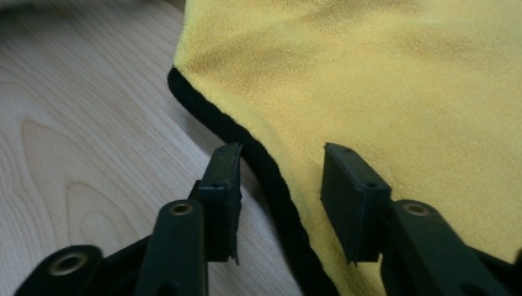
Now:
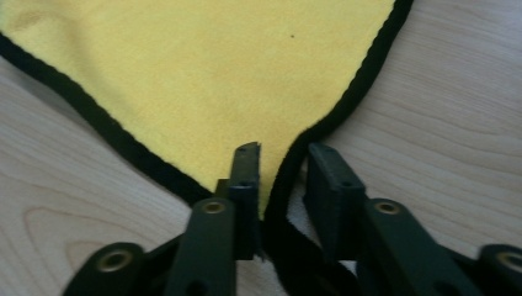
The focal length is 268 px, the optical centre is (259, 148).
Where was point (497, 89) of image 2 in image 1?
out of view
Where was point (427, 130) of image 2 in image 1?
out of view
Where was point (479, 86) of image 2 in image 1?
out of view
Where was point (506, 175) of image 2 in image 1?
out of view
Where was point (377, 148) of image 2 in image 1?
out of view
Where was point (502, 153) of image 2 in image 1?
out of view
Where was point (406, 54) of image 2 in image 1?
out of view
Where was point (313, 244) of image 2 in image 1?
on the gripper
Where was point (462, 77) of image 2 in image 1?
out of view
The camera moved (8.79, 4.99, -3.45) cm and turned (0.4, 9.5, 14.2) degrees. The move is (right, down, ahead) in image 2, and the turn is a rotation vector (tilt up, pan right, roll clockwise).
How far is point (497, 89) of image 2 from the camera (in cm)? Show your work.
Match in image 1: out of view, so can't triangulate
Depth by eye ≈ 13.6 cm
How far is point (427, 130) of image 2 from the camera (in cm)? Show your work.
Match in image 1: out of view, so can't triangulate
Depth by eye ≈ 12.5 cm
